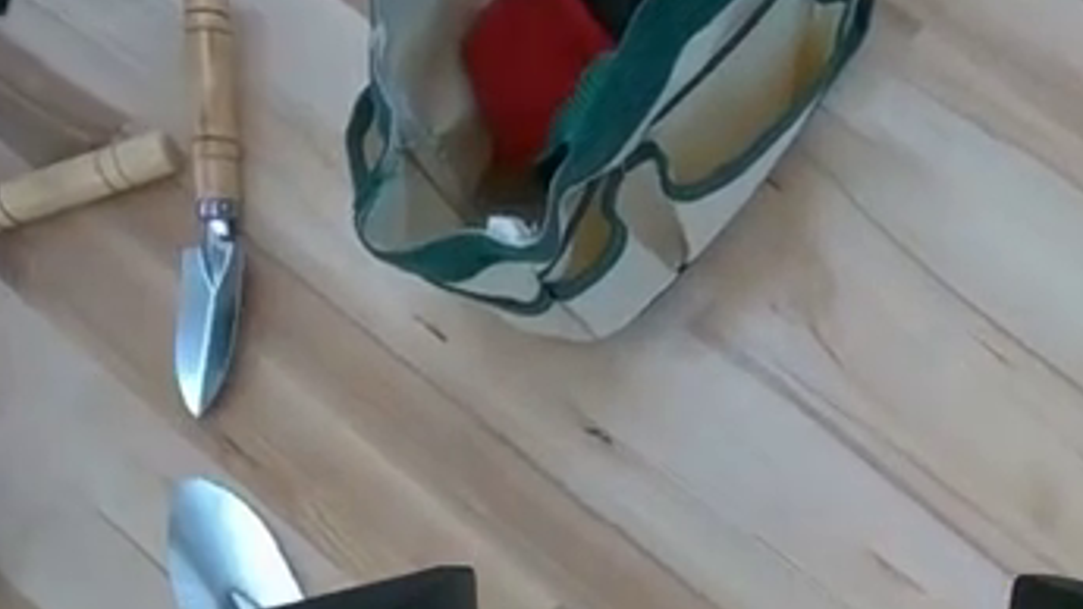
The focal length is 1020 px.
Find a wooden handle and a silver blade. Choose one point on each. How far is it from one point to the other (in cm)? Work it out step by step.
Wooden handle: pixel (108, 171), depth ≈ 40.2 cm
Silver blade: pixel (227, 563), depth ≈ 39.1 cm
Difference across the image ≈ 16.3 cm
Depth difference = 40.2 − 39.1 = 1.1 cm
Distance = √(difference across the image² + depth difference²) = √(16.3² + 1.1²) = 16.3 cm
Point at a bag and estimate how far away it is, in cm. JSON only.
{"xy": [682, 120], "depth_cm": 28.4}
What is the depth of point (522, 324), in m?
0.394
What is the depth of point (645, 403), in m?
0.390
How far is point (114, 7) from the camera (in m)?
0.420
